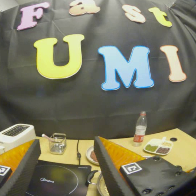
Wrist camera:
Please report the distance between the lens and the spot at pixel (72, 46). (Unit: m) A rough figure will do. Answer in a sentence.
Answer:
From the lens, the spot at pixel (72, 46) is about 0.66 m away.
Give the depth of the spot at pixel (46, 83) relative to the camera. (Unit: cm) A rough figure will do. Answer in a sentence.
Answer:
The range from the camera to the spot at pixel (46, 83) is 66 cm.
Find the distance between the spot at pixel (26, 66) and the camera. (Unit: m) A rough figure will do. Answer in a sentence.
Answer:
The range from the camera to the spot at pixel (26, 66) is 0.63 m.
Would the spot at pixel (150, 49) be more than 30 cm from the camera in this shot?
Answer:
yep
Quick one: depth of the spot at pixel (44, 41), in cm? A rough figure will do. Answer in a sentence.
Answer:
The spot at pixel (44, 41) has a depth from the camera of 63 cm.
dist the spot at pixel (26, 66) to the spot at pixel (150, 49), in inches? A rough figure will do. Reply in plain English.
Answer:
Straight-line distance, the spot at pixel (26, 66) to the spot at pixel (150, 49): 35 in.
